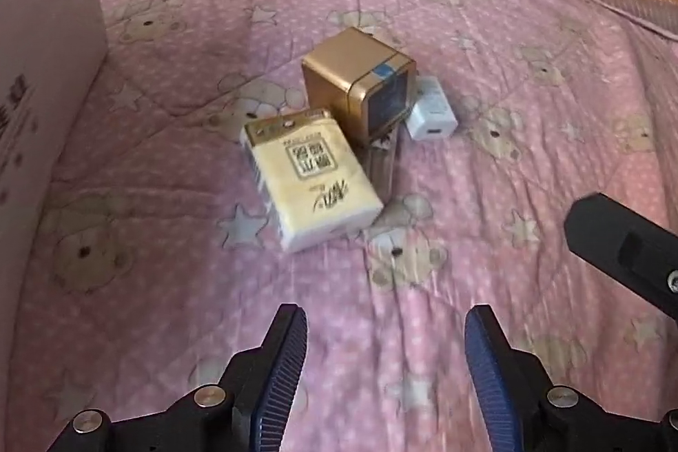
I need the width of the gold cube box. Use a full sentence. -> Side to side, the width of the gold cube box is about 2.8 inches.
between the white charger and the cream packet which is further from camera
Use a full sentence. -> Between the white charger and the cream packet, the object deeper in the scene is the white charger.
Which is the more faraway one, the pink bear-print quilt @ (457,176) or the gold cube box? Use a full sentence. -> From the camera's viewpoint, the farther of the pink bear-print quilt and the gold cube box is the pink bear-print quilt.
